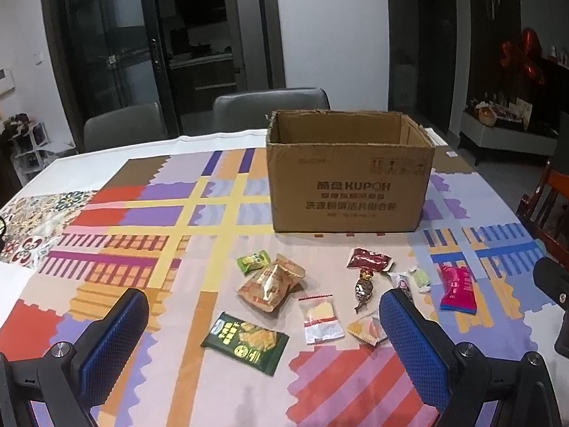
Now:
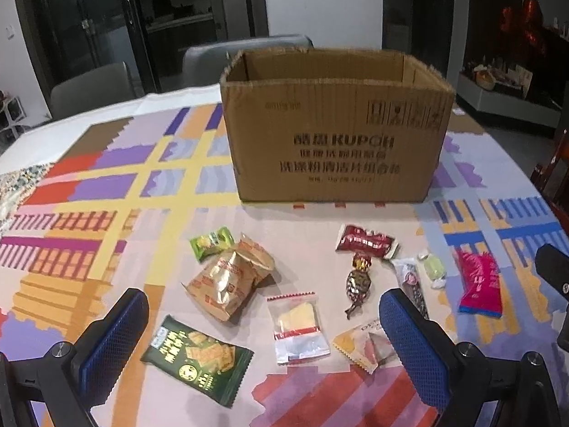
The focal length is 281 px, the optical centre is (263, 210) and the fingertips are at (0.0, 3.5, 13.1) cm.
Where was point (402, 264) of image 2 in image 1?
[396, 275]
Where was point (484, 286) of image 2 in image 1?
[459, 289]
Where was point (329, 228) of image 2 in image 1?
[342, 250]
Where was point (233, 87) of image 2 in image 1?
[276, 147]
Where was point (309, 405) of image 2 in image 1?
[331, 373]
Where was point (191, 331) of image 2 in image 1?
[242, 322]
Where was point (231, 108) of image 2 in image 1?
[273, 162]
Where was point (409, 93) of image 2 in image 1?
[400, 150]
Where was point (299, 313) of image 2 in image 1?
[321, 309]
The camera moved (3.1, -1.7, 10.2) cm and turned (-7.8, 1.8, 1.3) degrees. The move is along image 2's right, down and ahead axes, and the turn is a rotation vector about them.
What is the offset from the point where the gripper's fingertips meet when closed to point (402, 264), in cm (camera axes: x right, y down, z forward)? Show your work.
Same point in image 1: (396, 275)
Lens distortion: too large to triangulate
Estimated depth ≈ 24.2 cm
Right of the camera ≈ 13.4 cm
Down from the camera ≈ 5.2 cm
From the fingertips = (right, down, depth) - fingertips = (13.4, 5.2, 24.2) - (0.0, 3.5, 13.1) = (13.4, 1.7, 11.1) cm
Would closing now pinch that exact spot? no
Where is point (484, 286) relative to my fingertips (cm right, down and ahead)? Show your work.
Same point in image 1: (459, 289)
Lens distortion: too large to triangulate
Estimated depth ≈ 19.6 cm
Right of the camera ≈ 20.9 cm
Down from the camera ≈ 7.2 cm
From the fingertips = (right, down, depth) - fingertips = (20.9, 7.2, 19.6) - (0.0, 3.5, 13.1) = (20.9, 3.7, 6.5) cm
Would closing now pinch that exact spot? no
